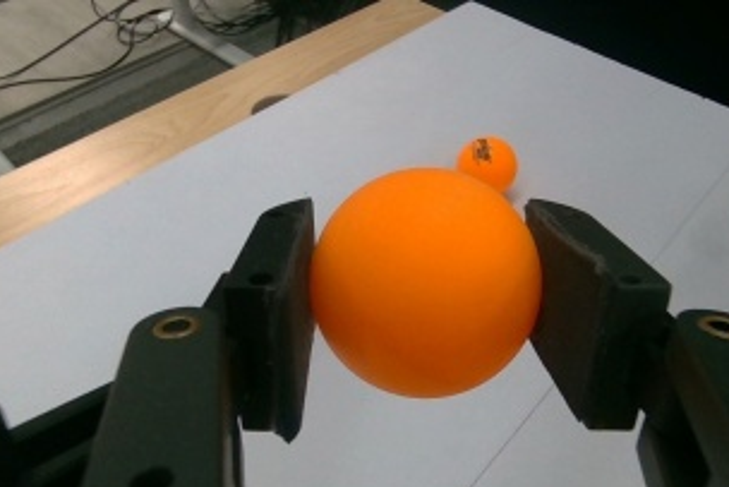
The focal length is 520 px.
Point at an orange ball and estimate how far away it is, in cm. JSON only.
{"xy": [485, 161], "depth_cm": 33.0}
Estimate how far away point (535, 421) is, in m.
0.260
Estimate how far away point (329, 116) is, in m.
0.416
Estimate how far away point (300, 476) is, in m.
0.239
